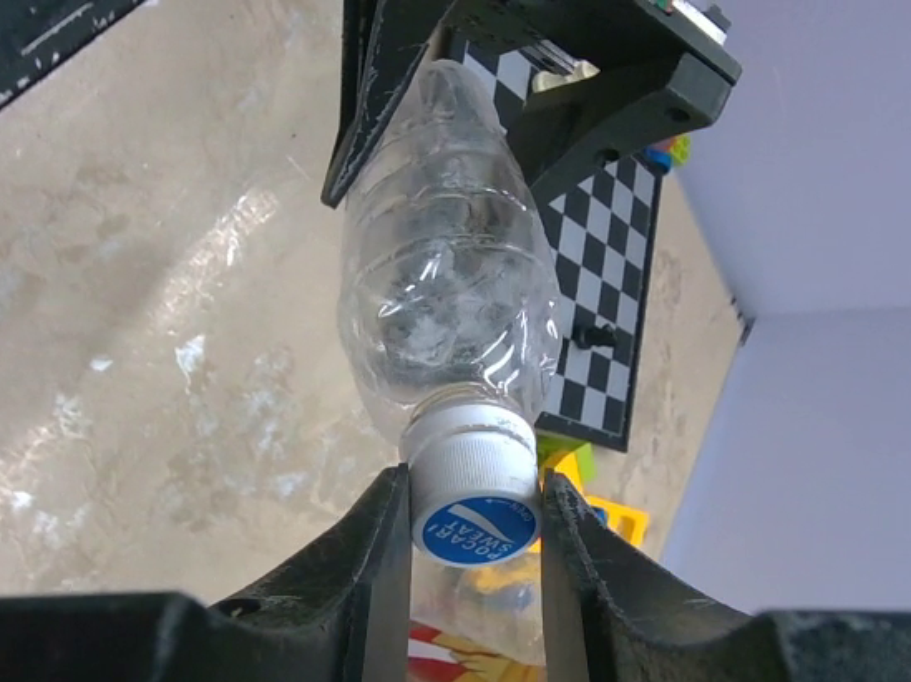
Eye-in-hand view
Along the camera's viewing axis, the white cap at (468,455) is 13.9cm out.
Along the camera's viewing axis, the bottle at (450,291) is 16.9cm out.
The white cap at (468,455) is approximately 2.7cm in width.
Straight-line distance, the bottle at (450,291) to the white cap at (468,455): 5.0cm.
